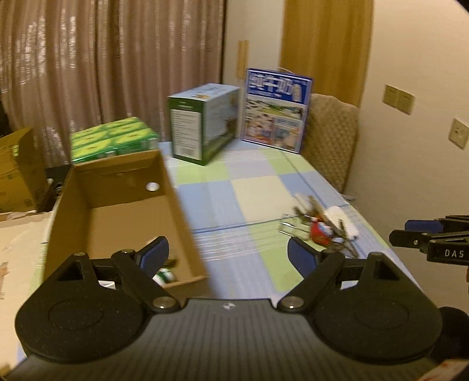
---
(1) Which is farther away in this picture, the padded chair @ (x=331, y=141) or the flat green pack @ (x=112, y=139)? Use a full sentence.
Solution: Of the padded chair @ (x=331, y=141) and the flat green pack @ (x=112, y=139), the camera is farther from the padded chair.
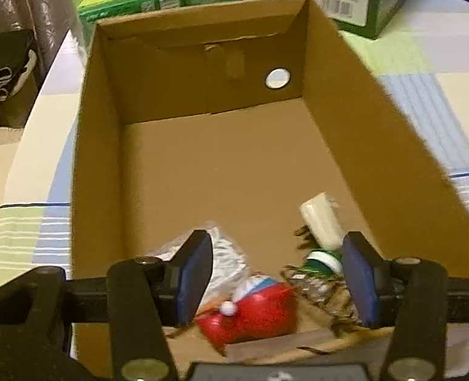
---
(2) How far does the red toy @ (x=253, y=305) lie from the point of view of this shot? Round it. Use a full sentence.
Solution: The camera is separated from the red toy @ (x=253, y=305) by 12 in.
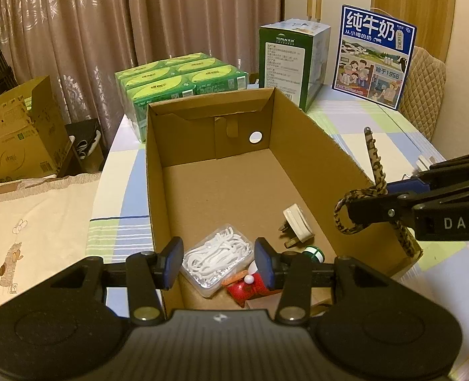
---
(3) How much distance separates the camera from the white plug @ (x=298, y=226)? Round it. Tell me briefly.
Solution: The white plug @ (x=298, y=226) sits 12 in from the camera.
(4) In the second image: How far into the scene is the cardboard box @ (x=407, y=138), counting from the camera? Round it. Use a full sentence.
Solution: The distance from the camera to the cardboard box @ (x=407, y=138) is 11 in.
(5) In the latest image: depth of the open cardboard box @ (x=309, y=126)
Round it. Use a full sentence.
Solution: The open cardboard box @ (x=309, y=126) lies at roughly 13 in from the camera.
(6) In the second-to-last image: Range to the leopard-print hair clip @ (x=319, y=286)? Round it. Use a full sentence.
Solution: From the lens, the leopard-print hair clip @ (x=319, y=286) is about 12 in away.
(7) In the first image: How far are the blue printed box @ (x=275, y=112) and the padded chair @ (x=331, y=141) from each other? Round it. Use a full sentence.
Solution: The distance of the blue printed box @ (x=275, y=112) from the padded chair @ (x=331, y=141) is about 14 in.
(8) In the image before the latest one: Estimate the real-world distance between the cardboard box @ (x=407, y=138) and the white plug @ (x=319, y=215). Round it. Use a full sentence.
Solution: The estimated distance from the white plug @ (x=319, y=215) to the cardboard box @ (x=407, y=138) is 4 in.
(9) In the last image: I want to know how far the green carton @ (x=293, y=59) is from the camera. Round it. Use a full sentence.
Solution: The range from the camera to the green carton @ (x=293, y=59) is 19 in.
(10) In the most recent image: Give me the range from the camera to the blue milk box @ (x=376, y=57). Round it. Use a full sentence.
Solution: In camera coordinates, the blue milk box @ (x=376, y=57) has a depth of 22 in.
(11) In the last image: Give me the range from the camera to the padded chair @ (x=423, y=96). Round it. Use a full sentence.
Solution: The camera's distance to the padded chair @ (x=423, y=96) comes out to 28 in.
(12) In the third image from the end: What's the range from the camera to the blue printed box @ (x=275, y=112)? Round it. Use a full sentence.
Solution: The blue printed box @ (x=275, y=112) lies at roughly 28 in from the camera.
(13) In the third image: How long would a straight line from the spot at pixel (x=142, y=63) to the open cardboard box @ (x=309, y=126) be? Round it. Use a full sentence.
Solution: The direct distance between the spot at pixel (x=142, y=63) and the open cardboard box @ (x=309, y=126) works out to 50 in.
